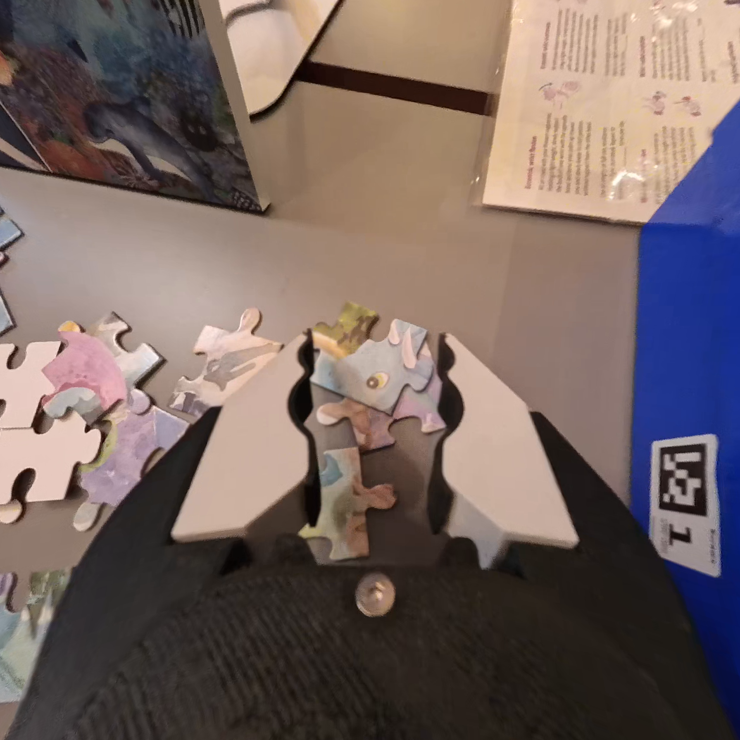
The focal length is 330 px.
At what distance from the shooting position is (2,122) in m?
0.199

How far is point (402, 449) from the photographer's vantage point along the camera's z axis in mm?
153

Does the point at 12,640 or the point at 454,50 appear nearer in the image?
the point at 12,640

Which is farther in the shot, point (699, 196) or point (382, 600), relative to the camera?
point (699, 196)

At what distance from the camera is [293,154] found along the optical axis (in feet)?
0.690

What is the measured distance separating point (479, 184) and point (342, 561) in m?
0.209

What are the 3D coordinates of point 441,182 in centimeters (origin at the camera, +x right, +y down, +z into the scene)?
(4.2, -11.0, 19.3)

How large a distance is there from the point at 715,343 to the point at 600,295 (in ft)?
0.217

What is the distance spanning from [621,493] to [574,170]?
0.559ft

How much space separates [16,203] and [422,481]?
305 mm

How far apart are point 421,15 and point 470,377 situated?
29.1 cm

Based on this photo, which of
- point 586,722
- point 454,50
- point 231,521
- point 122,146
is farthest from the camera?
point 454,50

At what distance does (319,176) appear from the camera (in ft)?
0.666

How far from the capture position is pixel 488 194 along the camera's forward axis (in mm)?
184

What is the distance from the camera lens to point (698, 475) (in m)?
0.103

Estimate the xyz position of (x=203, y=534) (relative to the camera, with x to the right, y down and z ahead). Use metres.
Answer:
(-0.031, 0.030, 0.063)

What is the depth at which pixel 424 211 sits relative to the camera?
0.188 meters

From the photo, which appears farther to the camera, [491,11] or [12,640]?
[491,11]

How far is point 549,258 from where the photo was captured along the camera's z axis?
172 mm

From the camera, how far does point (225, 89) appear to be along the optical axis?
0.479 ft

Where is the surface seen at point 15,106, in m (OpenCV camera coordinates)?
(-0.198, -0.147, 0.188)

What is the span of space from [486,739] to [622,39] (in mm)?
343

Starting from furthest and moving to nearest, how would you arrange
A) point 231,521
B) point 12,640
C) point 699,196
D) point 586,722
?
point 12,640
point 699,196
point 231,521
point 586,722
